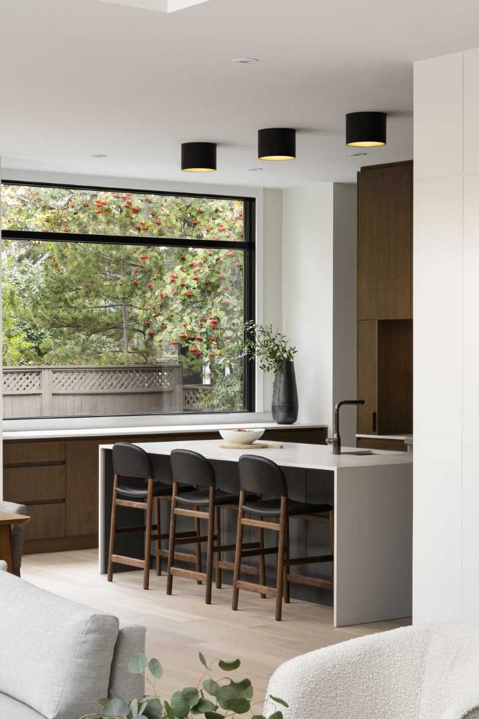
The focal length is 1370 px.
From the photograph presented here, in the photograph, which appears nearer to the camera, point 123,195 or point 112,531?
point 112,531

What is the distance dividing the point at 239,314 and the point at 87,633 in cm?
743

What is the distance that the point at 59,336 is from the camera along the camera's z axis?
33.3 ft

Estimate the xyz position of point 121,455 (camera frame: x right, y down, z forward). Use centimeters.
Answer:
(-73, 60, 848)

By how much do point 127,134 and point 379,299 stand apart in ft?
7.17

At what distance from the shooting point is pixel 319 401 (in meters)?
10.8

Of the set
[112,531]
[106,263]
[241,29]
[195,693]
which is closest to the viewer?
[195,693]

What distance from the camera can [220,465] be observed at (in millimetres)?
8065

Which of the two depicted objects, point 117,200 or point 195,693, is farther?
point 117,200

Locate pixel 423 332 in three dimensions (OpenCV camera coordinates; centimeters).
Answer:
(83, -12, 629)

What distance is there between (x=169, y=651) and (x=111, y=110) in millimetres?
2964

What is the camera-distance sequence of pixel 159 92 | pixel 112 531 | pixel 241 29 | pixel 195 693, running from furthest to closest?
pixel 112 531, pixel 159 92, pixel 241 29, pixel 195 693

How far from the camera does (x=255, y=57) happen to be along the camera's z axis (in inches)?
242

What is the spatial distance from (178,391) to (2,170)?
7.54 ft

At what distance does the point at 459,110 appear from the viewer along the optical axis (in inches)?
239

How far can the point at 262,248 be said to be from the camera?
11.1m

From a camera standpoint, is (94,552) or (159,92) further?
(94,552)

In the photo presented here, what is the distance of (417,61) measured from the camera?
6.28 metres

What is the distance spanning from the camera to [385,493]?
24.1 feet

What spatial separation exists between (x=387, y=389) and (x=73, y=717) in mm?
6086

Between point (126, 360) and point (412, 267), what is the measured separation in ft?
8.66

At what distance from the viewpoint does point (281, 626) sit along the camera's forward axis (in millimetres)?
7199

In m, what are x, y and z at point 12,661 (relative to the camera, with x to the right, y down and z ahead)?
(-0.65, 0.86, 3.87)
